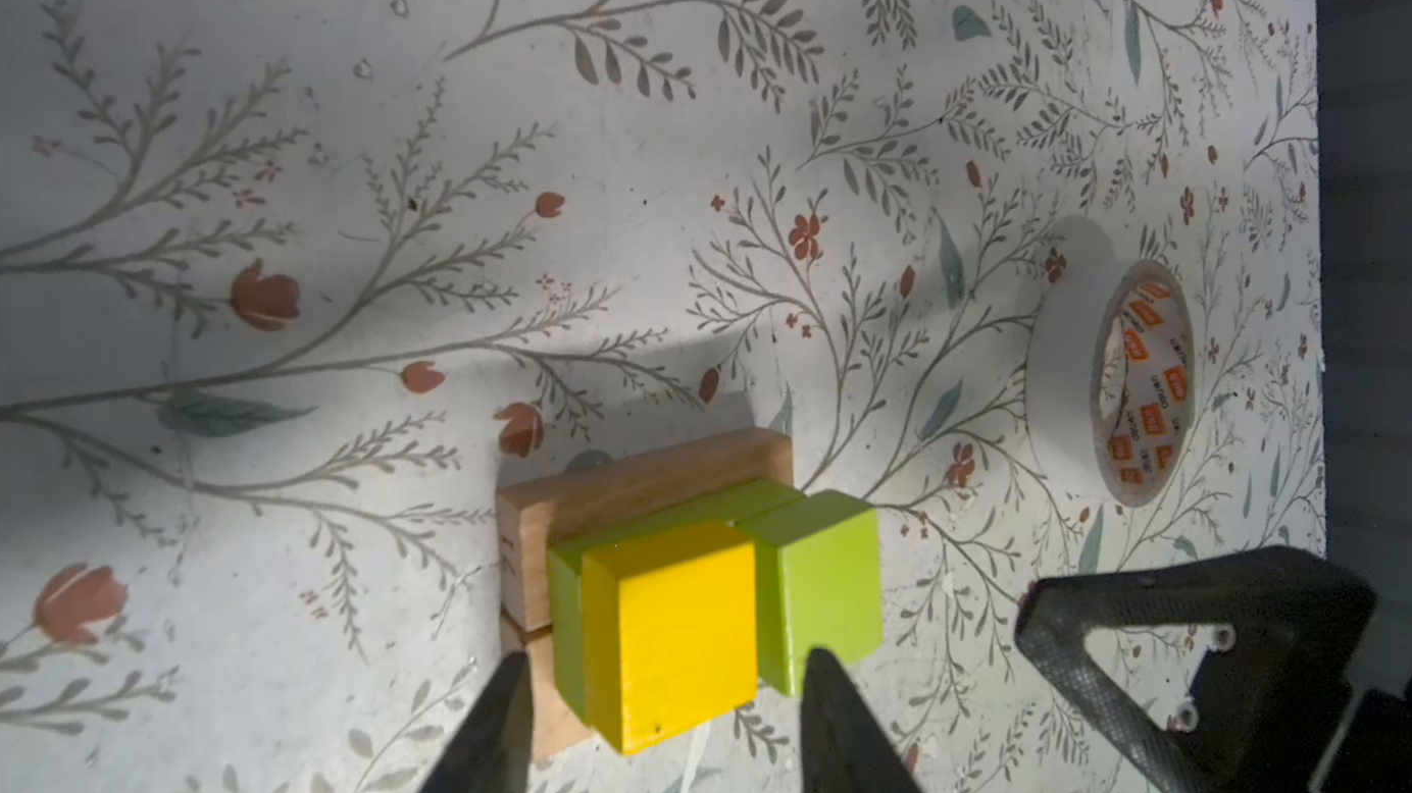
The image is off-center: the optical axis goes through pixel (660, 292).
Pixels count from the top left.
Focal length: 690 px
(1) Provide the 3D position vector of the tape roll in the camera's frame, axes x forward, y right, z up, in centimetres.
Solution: [25.2, 15.8, -0.6]
